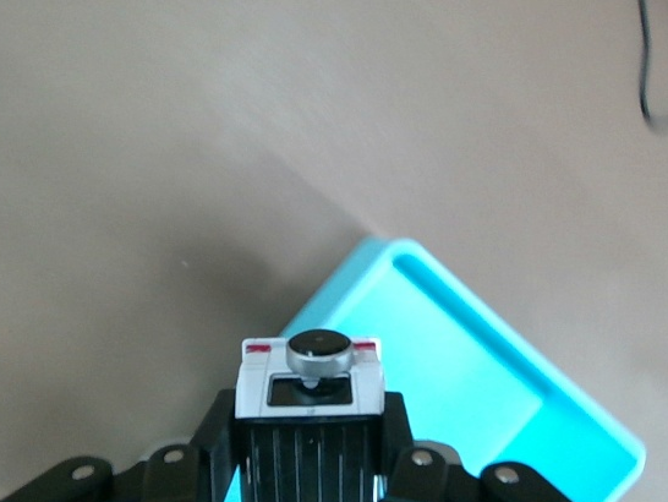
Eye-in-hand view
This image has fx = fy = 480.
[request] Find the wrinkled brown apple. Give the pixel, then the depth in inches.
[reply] not in this picture
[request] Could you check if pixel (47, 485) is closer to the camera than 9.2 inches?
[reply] yes
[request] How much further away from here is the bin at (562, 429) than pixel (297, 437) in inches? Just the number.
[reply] 9.5
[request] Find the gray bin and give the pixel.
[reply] not in this picture
